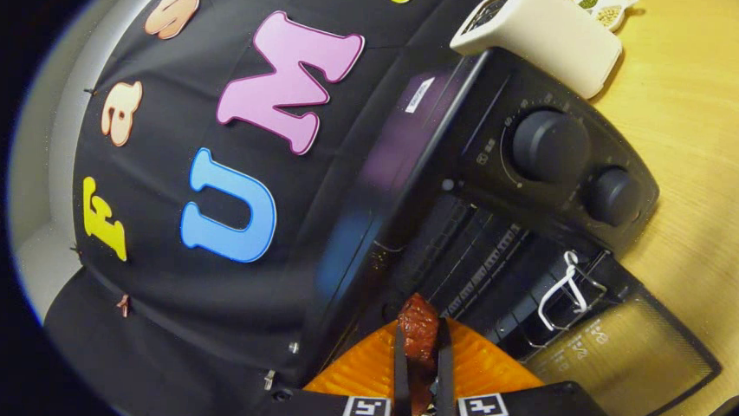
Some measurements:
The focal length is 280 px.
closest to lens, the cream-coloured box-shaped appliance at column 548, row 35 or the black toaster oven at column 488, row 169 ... The black toaster oven.
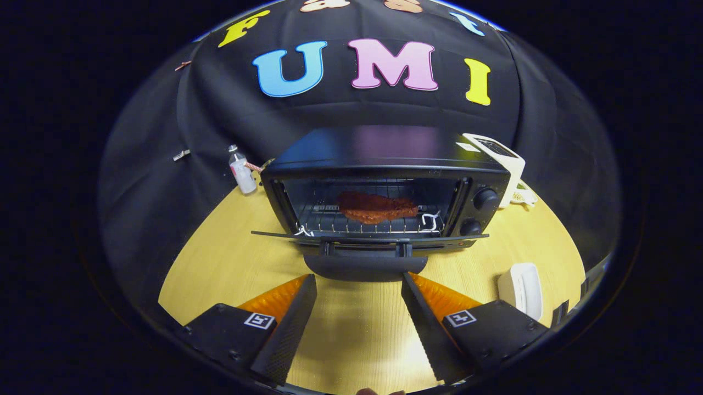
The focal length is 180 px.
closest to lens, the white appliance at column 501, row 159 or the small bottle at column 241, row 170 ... The white appliance.
